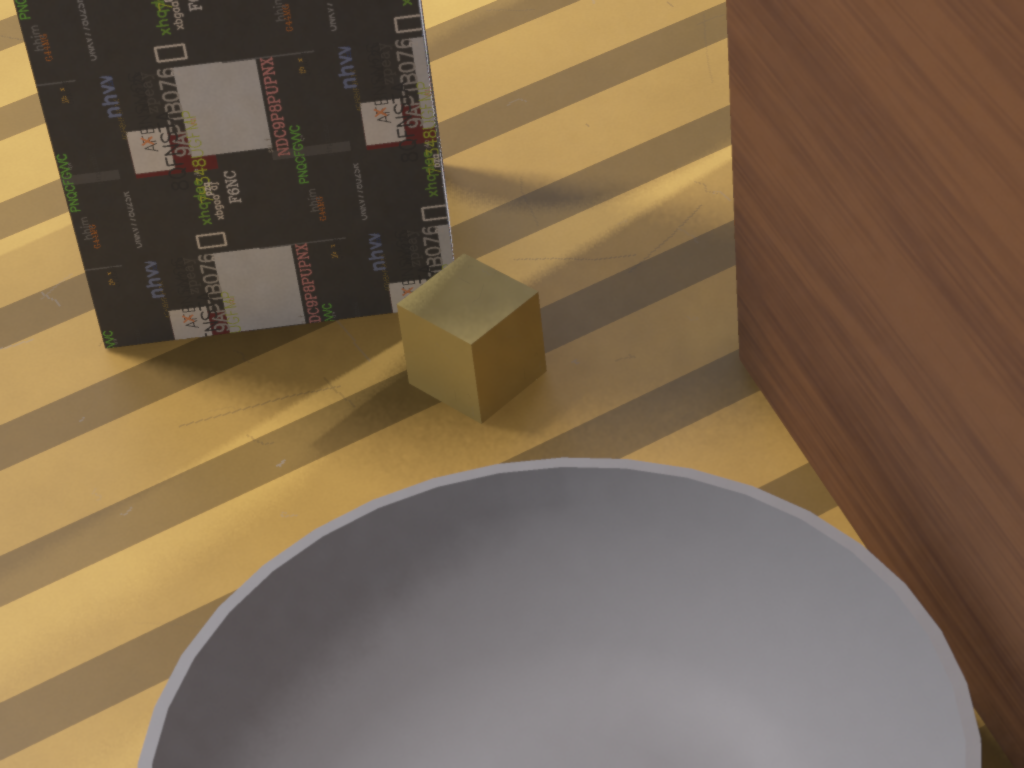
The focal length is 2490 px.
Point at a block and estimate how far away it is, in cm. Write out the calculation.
Location: (472, 337)
Edges: (428, 281), (518, 393)
Apparent span = √((518 - 428)² + (393 - 281)²) = 144 px
Physical span ≈ 3.7 cm
Distance from the camera = focal length · physical span / apparent span = 2490 · 3.7 / 144 = 64.0 cm
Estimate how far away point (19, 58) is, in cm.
77.5
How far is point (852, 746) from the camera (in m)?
0.527
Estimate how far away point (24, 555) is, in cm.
61.3
